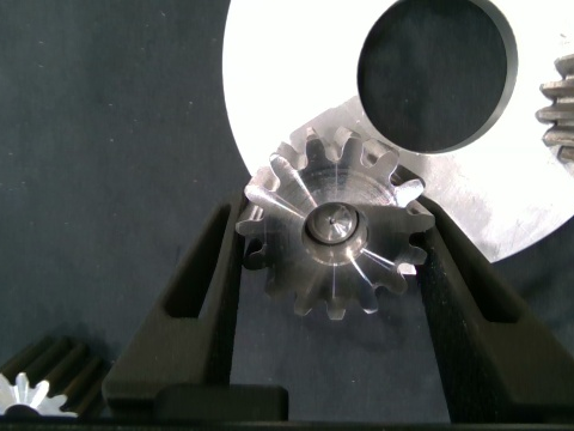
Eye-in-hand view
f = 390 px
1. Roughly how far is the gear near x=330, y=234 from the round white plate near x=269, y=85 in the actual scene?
55 mm
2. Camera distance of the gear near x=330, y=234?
104 mm
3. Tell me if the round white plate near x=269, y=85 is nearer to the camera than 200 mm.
yes
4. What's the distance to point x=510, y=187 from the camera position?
129 mm
